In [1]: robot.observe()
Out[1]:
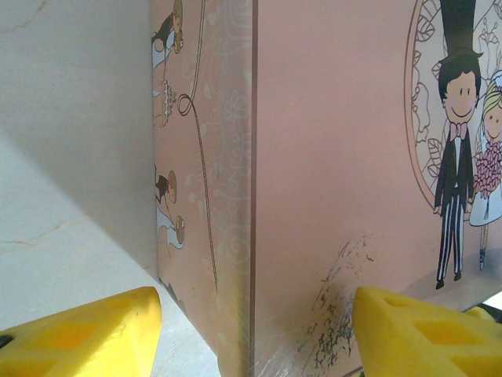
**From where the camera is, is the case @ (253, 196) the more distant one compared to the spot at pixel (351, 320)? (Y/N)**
N

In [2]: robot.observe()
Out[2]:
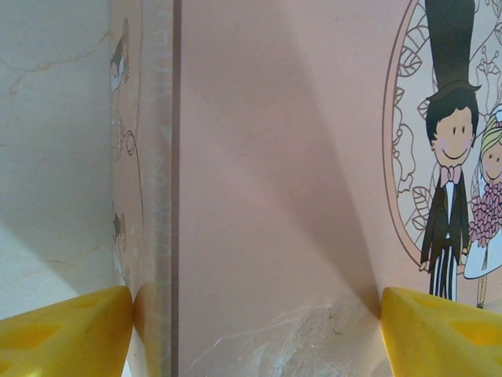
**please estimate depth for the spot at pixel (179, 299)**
0.068 m

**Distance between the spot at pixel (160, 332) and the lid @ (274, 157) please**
0.048 m

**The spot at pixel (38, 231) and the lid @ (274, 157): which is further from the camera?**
the spot at pixel (38, 231)

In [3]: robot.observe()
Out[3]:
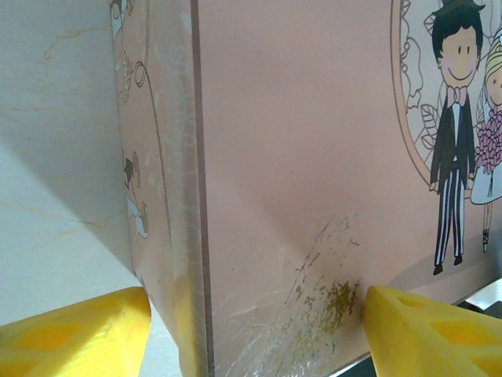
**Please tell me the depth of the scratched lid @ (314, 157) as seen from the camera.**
0.075 m

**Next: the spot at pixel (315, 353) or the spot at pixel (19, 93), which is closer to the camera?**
the spot at pixel (315, 353)

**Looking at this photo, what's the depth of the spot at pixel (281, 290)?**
0.076 m

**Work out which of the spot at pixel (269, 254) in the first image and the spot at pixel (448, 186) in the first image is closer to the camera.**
the spot at pixel (269, 254) in the first image

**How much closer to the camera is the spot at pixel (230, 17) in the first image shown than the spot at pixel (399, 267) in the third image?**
0.029 m

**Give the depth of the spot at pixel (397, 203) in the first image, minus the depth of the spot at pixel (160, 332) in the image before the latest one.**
0.035 m

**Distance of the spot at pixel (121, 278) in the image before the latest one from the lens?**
0.113 m

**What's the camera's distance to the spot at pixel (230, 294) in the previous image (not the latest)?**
0.071 m

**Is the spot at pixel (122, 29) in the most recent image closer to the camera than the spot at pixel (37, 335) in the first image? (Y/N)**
N

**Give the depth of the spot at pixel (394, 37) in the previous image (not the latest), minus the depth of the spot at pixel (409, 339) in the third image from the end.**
0.022 m

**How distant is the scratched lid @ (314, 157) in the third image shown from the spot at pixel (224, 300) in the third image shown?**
0.039 m

